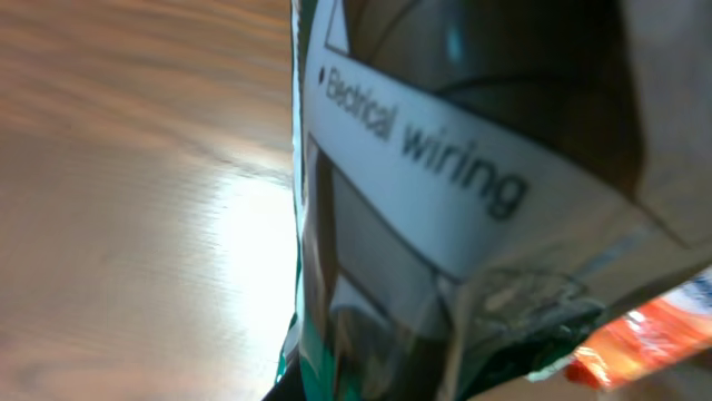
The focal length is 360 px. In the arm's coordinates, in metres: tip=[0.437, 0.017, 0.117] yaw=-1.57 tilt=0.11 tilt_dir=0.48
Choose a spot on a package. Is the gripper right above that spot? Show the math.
Package: pixel (661, 333)
Spot straight below the gripper: (365, 187)
Error right in the image ≈ 0.139 m
Error up in the image ≈ -0.048 m
Image right, in the arm's axes = (cos(yaw), sin(yaw)) = (cos(-1.57), sin(-1.57)) = (0.001, -1.000)
Image up, in the arm's axes = (-sin(yaw), cos(yaw)) = (1.000, 0.001)
Move = error right × image right + error up × image up = 0.139 × (0.001, -1.000) + (-0.048) × (1.000, 0.001) = (-0.048, -0.139) m
Target = tip + move = (0.437, 0.017) + (-0.048, -0.139) = (0.389, -0.122) m
Distance to move = √((-0.048)² + (-0.139)²) = 0.147 m
Lined up (within 0.02 m)? 0.147 ≥ 0.02, so no
